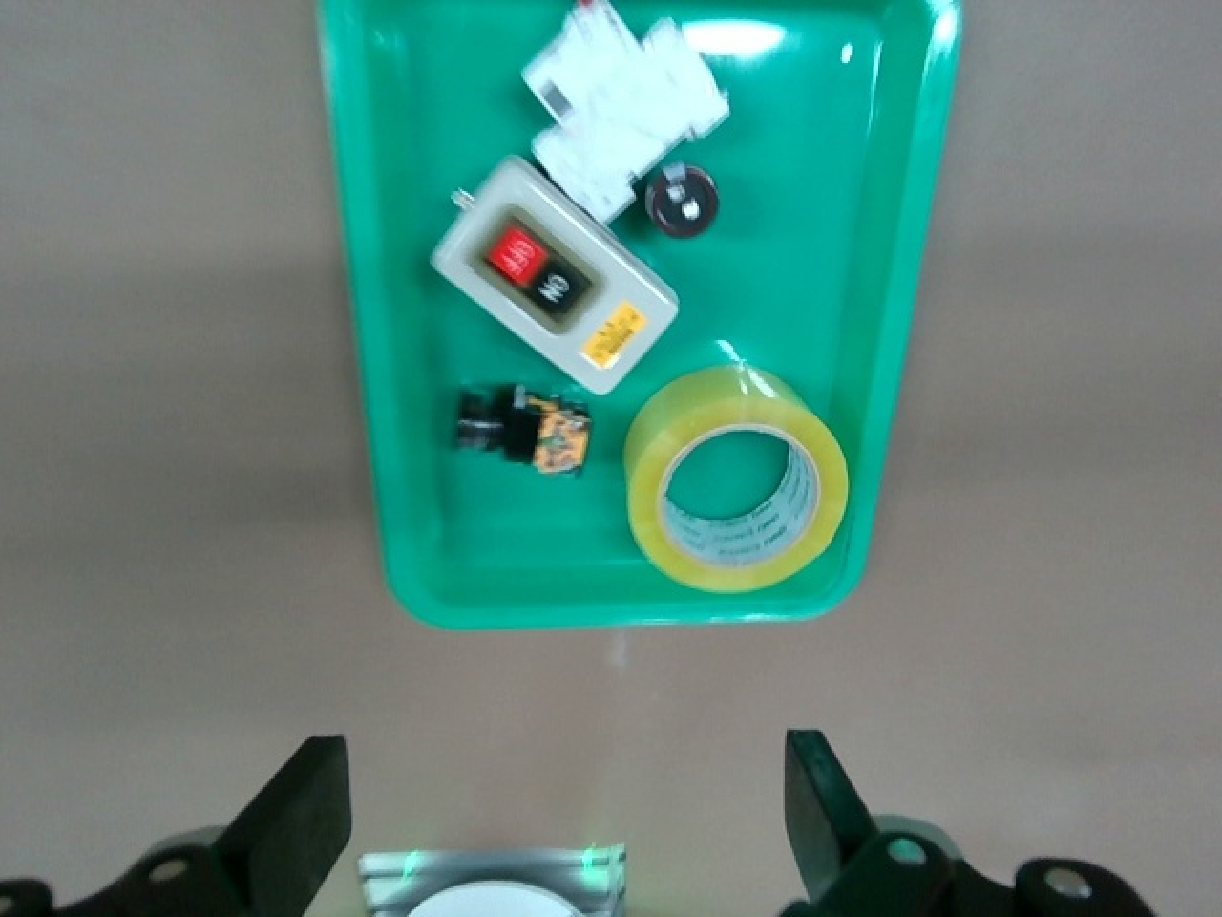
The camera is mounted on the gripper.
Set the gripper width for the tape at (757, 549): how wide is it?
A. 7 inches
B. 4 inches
B. 4 inches
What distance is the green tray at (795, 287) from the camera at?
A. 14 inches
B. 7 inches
A. 14 inches
